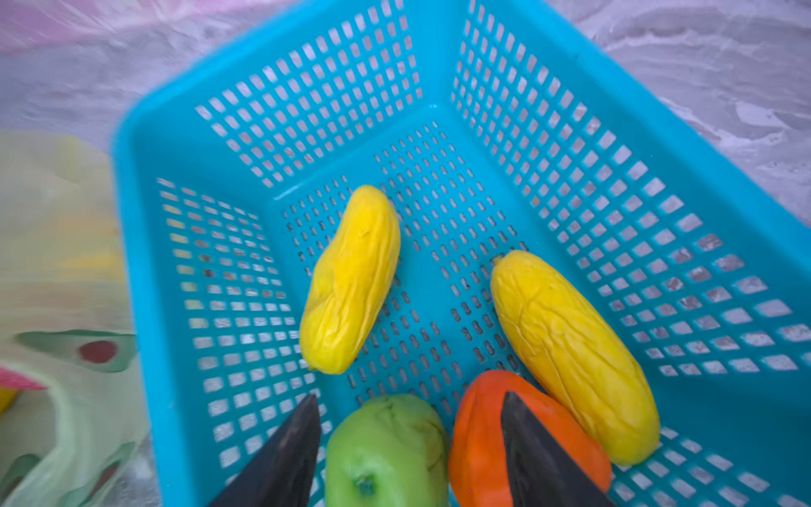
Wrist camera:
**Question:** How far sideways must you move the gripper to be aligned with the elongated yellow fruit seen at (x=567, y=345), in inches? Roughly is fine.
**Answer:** Right 4 inches

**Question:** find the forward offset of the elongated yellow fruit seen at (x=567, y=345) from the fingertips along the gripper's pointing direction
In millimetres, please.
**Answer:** About 57 millimetres

